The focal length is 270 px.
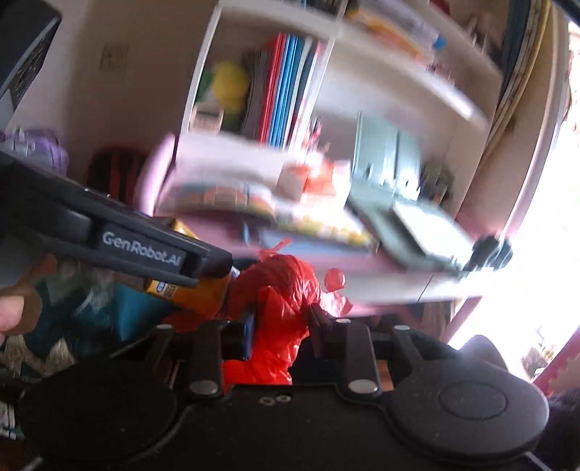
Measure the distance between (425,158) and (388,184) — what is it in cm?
37.5

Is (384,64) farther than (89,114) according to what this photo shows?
Yes

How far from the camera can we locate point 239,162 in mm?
642

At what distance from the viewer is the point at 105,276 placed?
69.8cm

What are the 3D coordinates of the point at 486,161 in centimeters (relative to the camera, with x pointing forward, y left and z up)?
(91.4, -88.9, 38.3)

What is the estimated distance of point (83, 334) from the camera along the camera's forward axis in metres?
0.504

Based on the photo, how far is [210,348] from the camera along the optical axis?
0.246ft

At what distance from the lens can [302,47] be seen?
51.6cm

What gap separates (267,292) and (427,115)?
1.152 metres

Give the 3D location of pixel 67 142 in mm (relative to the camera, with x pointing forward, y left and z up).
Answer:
(619, 716, 343)

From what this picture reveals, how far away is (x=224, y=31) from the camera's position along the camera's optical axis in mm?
583

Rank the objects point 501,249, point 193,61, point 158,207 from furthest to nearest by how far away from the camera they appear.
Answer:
point 193,61 → point 501,249 → point 158,207

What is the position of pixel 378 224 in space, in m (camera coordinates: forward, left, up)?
(0.564, -0.201, 0.050)

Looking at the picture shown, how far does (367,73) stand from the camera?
0.778m

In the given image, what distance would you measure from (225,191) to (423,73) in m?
0.741

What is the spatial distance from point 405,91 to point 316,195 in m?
0.717

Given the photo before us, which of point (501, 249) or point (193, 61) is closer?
point (501, 249)

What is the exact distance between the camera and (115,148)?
0.661 meters

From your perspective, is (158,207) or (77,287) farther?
(77,287)

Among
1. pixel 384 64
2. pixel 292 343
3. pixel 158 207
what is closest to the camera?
pixel 292 343

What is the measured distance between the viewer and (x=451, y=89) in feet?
2.295

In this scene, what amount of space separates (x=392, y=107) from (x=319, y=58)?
1.526 ft

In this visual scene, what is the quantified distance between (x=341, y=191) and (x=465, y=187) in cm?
80.4
